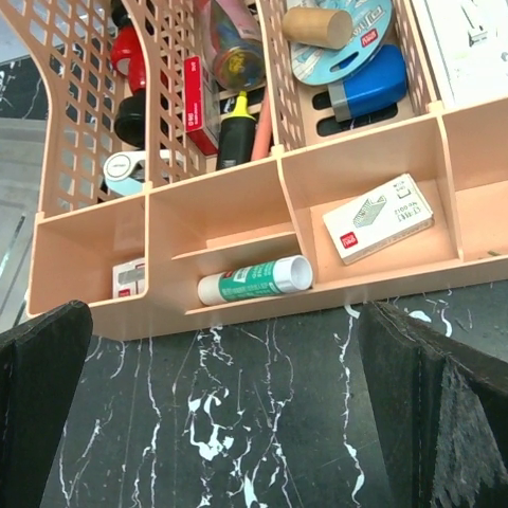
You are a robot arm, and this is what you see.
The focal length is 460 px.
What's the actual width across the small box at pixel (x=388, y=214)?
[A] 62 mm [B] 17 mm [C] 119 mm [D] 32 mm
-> D
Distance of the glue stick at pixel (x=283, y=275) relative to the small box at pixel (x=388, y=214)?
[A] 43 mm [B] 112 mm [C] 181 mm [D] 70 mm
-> D
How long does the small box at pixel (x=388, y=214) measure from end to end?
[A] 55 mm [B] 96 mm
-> A
